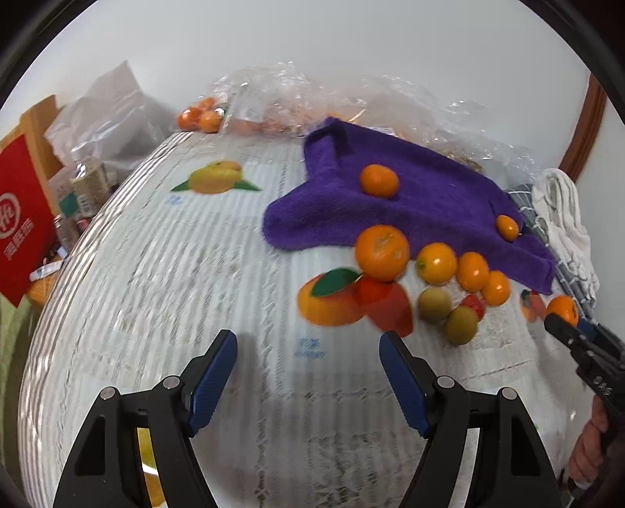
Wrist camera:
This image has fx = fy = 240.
would the large orange seen at (383, 249) travel farther from the camera or closer to it on its way to the purple towel seen at (443, 201)?
farther
Considering the gripper fingers open to 0.06 metres, is the large orange seen at (383, 249) too wide to fit between them? True or false?
false
left or right: which way should the purple towel seen at (443, 201) move to be centred horizontally in the shot?
left
